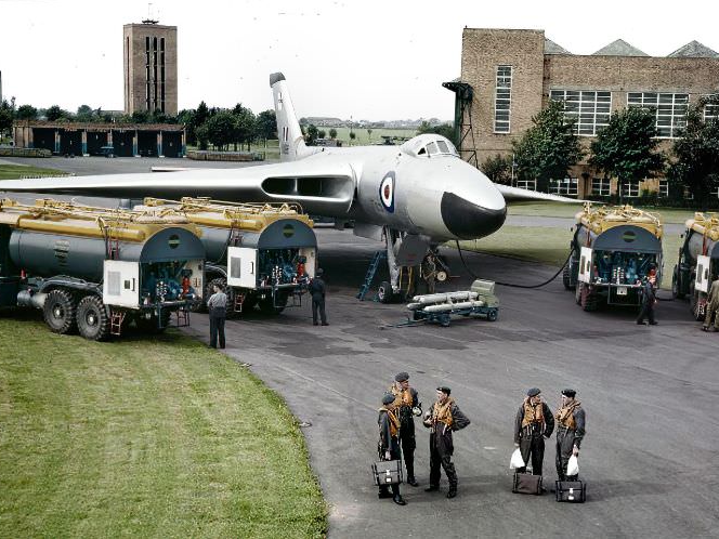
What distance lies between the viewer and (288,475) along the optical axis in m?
13.5

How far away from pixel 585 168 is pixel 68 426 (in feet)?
217

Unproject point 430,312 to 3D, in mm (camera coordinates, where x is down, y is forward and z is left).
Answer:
(1164, 25724, -1930)

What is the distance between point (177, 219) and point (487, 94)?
2219 inches

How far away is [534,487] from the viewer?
43.3 ft

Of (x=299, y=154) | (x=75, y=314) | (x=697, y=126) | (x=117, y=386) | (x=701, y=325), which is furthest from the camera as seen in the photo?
(x=697, y=126)

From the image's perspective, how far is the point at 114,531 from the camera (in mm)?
11384

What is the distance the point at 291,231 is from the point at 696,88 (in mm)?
58099

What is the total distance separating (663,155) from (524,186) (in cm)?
1113

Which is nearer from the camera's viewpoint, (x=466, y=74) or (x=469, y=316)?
(x=469, y=316)

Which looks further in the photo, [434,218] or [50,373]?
[434,218]

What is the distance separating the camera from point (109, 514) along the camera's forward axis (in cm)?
1189

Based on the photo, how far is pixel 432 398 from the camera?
18024 mm

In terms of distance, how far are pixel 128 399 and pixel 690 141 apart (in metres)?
61.8

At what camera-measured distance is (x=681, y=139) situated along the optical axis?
2827 inches

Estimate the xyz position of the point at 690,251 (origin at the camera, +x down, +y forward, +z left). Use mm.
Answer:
(-577, 30502, -10688)

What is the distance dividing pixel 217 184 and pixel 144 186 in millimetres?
2436

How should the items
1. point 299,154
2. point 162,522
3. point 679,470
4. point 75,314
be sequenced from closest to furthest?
point 162,522, point 679,470, point 75,314, point 299,154

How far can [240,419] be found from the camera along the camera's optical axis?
53.0 feet

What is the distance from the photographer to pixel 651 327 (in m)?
26.5

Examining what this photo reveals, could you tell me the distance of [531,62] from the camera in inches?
2955

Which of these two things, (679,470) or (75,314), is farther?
(75,314)

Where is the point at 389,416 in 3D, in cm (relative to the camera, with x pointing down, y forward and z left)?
(202, 1304, -41)
